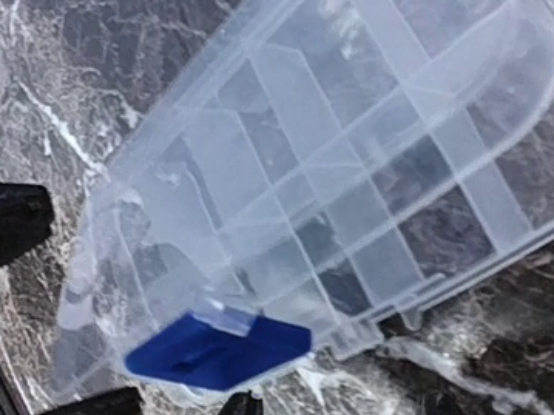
range to pixel (x=491, y=188) ... 9.3 cm
pixel (x=235, y=84) depth ... 13.5 cm
nearest pick (pixel (x=212, y=101), pixel (x=51, y=121)) ... pixel (x=212, y=101)
